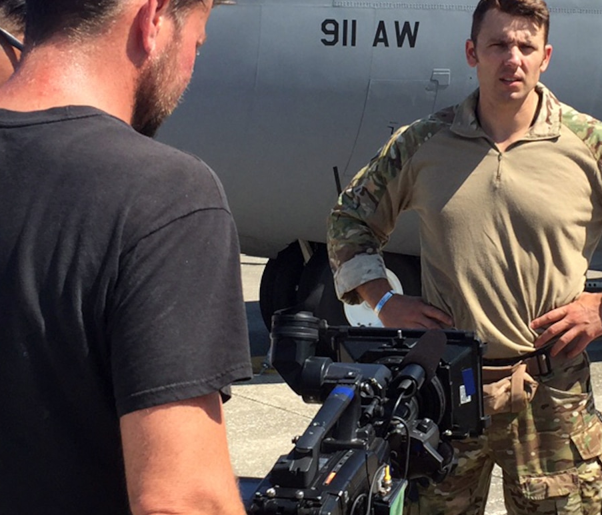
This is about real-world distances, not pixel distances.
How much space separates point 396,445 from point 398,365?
0.64ft

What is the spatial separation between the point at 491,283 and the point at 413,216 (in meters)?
3.56

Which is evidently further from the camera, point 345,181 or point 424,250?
point 345,181

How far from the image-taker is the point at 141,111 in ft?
5.98

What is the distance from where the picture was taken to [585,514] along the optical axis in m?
3.27

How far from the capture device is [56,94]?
5.68 feet

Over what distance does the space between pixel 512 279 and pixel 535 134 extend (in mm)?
472

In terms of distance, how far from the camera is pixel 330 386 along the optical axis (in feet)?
7.07

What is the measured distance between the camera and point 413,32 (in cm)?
696

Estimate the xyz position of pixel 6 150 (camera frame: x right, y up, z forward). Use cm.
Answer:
(-41, 15, 167)

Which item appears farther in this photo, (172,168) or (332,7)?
(332,7)

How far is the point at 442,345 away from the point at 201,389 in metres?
0.94

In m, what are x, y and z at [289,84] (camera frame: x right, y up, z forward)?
(-0.07, 1.06, 6.98)

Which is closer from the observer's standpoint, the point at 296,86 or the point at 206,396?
the point at 206,396

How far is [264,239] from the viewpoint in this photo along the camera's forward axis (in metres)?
7.72

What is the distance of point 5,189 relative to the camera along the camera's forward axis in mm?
1651

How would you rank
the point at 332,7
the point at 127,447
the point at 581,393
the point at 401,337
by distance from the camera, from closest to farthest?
the point at 127,447 → the point at 401,337 → the point at 581,393 → the point at 332,7

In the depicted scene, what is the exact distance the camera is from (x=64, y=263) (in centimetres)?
160

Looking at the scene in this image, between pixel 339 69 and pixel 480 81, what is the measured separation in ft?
11.2

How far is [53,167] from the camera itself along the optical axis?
1634 millimetres

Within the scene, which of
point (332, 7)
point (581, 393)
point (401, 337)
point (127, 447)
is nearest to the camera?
point (127, 447)

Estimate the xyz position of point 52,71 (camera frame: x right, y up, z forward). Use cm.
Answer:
(-37, 28, 175)

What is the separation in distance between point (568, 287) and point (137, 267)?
220 cm
